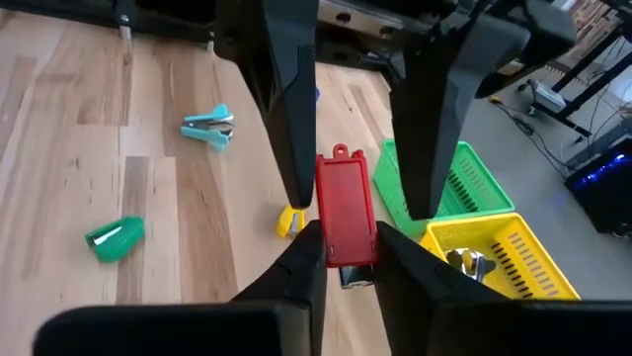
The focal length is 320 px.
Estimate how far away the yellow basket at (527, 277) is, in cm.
33.8
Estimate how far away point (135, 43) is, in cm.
41.4
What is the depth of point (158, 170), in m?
0.31
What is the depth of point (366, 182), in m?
0.10
